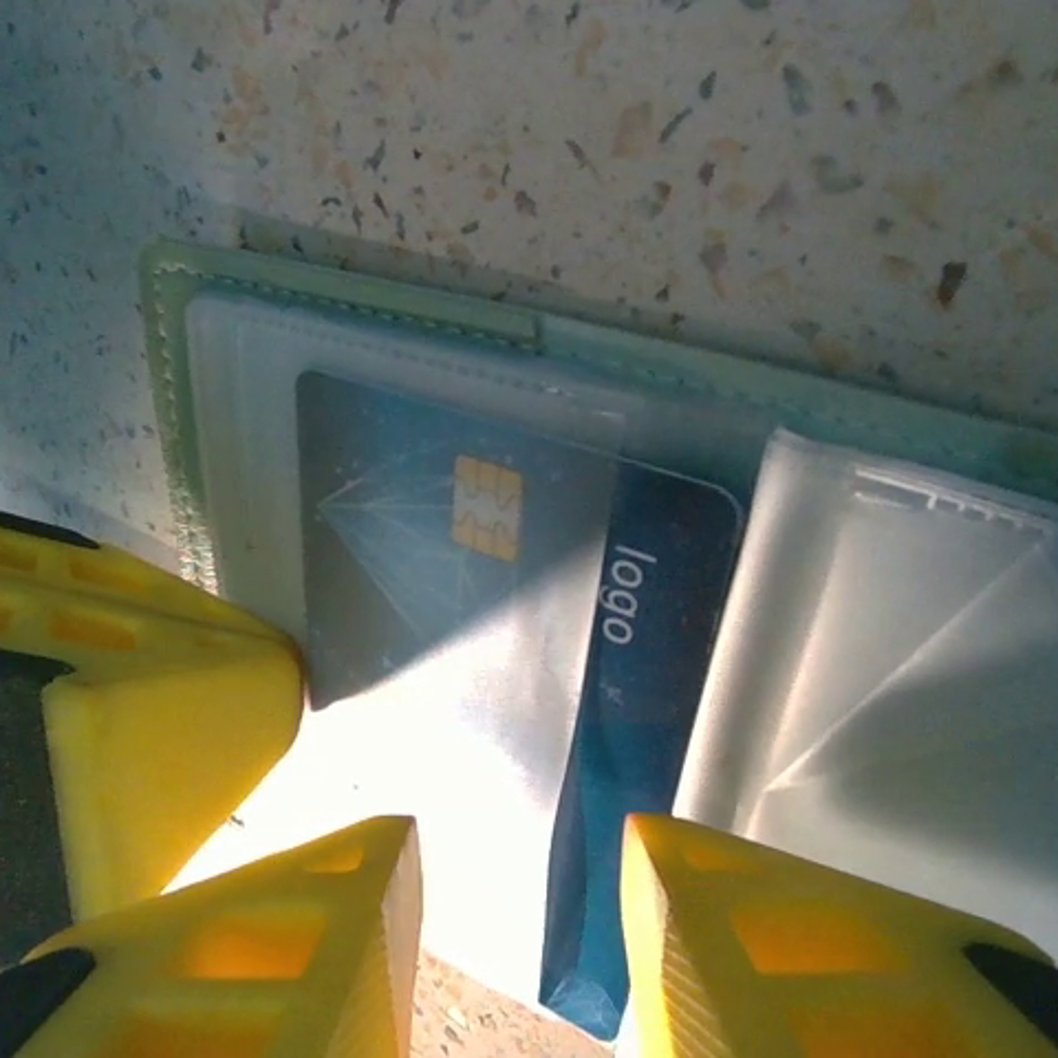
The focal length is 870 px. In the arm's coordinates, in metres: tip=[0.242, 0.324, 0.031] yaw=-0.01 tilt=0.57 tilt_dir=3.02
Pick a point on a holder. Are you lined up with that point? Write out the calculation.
Holder: at (351, 311)
Spot straight below the gripper: (582, 786)
Gap right in the image ≈ -0.035 m
Gap up in the image ≈ 0.054 m
Image right, in the arm's axes = (cos(yaw), sin(yaw)) = (cos(-0.01), sin(-0.01)) = (1.000, -0.010)
Image up, in the arm's axes = (-sin(yaw), cos(yaw)) = (0.010, 1.000)
Move = gap right · image right + gap up · image up = -0.035 · (1.000, -0.010) + 0.054 · (0.010, 1.000) = (-0.034, 0.054) m
Target = tip + move = (0.242, 0.324) + (-0.034, 0.054) = (0.208, 0.378) m
Length of the move = √((-0.034)² + 0.054²) = 0.064 m
Lined up (within 0.02 m)? 0.064 ≥ 0.02, so no
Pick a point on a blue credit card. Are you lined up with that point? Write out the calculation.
Blue credit card: at (649, 662)
Spot straight below the gripper: (582, 786)
Gap right in the image ≈ 0.008 m
Gap up in the image ≈ 0.020 m
Image right, in the arm's axes = (cos(yaw), sin(yaw)) = (cos(-0.01), sin(-0.01)) = (1.000, -0.010)
Image up, in the arm's axes = (-sin(yaw), cos(yaw)) = (0.010, 1.000)
Move = gap right · image right + gap up · image up = 0.008 · (1.000, -0.010) + 0.020 · (0.010, 1.000) = (0.008, 0.020) m
Target = tip + move = (0.242, 0.324) + (0.008, 0.020) = (0.250, 0.344) m
Length of the move = √(0.008² + 0.020²) = 0.022 m
Lined up (within 0.02 m)? 0.022 ≥ 0.02, so no
